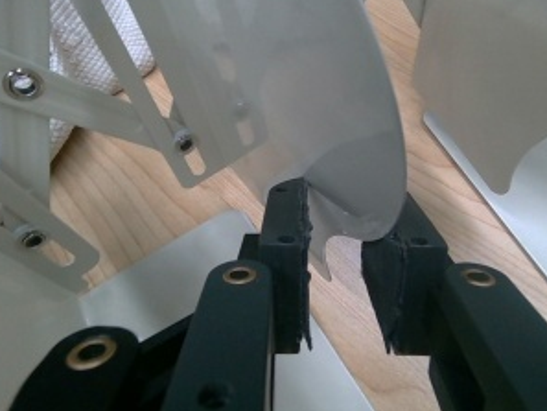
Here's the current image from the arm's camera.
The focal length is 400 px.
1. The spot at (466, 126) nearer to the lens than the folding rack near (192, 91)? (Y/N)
N
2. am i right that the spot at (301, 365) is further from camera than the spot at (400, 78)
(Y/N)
N
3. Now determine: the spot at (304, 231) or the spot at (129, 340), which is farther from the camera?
the spot at (304, 231)
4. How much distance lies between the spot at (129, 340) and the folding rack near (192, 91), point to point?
7 cm
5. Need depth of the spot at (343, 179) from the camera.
9 cm
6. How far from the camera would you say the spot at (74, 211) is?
22 cm
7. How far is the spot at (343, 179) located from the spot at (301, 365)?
10 cm
